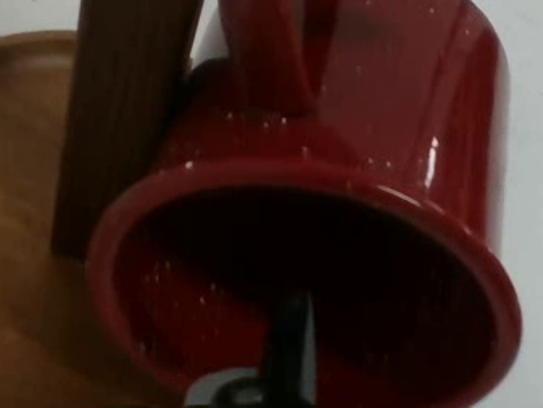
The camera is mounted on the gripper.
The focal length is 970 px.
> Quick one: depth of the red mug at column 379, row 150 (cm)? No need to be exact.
Close to 20 cm.
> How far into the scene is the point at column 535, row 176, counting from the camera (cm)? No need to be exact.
That's 39 cm.
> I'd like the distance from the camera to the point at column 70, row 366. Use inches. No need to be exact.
It's 11 in away.
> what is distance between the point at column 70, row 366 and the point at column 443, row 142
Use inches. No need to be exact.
5 in or so.
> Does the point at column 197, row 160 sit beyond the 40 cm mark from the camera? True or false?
false
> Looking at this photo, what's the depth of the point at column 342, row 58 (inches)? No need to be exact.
Looks like 9 in.
